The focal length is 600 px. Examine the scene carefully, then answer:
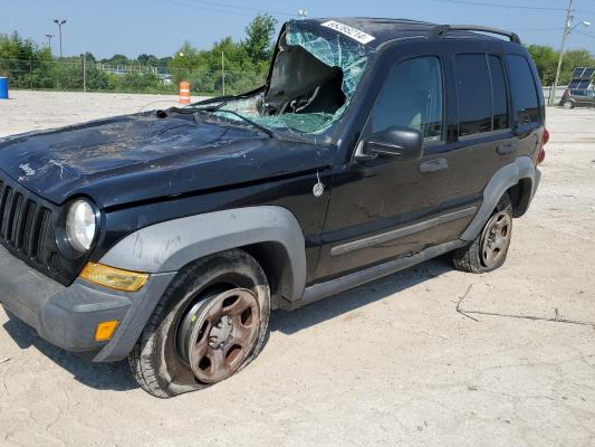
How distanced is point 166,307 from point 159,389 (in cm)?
47

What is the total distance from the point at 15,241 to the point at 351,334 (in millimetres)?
2119

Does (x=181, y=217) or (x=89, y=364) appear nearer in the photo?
(x=181, y=217)

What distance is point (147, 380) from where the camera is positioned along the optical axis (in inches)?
116

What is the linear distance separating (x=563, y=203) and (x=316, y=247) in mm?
6114

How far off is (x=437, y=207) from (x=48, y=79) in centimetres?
3778

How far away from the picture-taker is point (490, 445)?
288 centimetres

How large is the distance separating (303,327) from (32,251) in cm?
183

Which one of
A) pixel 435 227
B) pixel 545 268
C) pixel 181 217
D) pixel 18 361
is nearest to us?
pixel 181 217

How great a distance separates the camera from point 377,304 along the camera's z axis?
4.51m

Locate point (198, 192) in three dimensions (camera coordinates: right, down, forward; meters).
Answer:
(-0.47, -0.14, 2.84)

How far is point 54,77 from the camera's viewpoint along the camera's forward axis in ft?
122

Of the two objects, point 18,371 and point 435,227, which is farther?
point 435,227

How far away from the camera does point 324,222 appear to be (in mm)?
3423

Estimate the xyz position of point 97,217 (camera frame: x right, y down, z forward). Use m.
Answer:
(-0.87, -0.03, 2.60)

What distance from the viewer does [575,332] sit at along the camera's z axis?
14.0 feet

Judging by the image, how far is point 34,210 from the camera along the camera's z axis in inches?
114

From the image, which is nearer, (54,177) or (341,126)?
(54,177)

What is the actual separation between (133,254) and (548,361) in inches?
105

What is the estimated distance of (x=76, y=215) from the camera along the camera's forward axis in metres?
2.70

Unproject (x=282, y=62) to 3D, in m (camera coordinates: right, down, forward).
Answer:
(-0.12, -1.28, 4.80)

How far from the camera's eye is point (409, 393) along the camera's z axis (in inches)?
130

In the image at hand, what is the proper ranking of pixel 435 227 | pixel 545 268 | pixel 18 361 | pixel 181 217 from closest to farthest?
pixel 181 217
pixel 18 361
pixel 435 227
pixel 545 268
